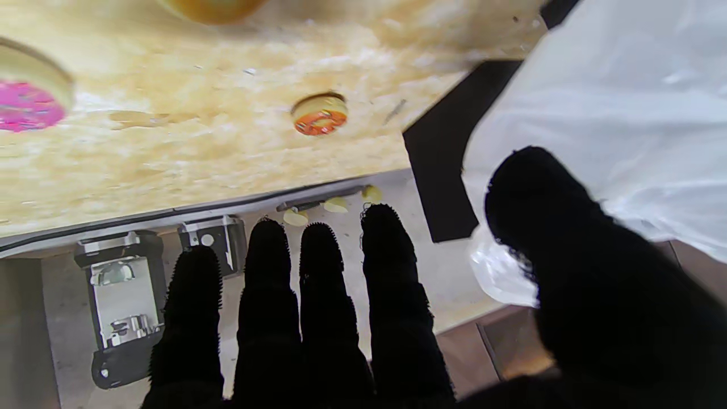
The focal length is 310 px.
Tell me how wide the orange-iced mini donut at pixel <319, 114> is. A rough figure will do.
Approximately 5 cm
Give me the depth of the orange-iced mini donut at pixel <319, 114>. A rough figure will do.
Approximately 26 cm
